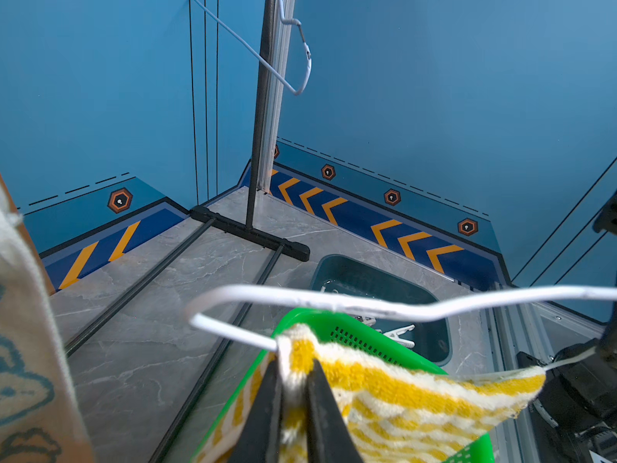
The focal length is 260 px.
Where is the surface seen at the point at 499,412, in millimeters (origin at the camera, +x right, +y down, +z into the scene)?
(120, 106, 171)

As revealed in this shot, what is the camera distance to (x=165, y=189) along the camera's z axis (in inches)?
21.67

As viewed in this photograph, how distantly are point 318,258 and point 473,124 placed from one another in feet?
1.473

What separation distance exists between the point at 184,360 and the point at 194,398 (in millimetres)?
58

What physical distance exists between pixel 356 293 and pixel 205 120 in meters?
0.497

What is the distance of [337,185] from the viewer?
2.622 feet

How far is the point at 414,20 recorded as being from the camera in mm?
559

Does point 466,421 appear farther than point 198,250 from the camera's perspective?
No

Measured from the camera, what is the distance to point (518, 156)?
0.587m

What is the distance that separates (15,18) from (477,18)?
72.2cm

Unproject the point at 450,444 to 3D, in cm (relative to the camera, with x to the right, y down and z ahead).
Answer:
(8.3, 11.7, 15.9)

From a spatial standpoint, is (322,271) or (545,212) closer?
(322,271)

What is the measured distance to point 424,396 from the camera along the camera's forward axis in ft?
0.449

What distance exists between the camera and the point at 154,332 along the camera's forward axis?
0.404m

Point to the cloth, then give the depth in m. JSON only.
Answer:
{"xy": [395, 392], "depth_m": 0.127}

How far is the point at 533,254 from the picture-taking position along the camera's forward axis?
2.157ft

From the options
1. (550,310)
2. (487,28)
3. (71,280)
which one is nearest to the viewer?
(71,280)

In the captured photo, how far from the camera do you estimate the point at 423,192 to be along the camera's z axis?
2.306 feet
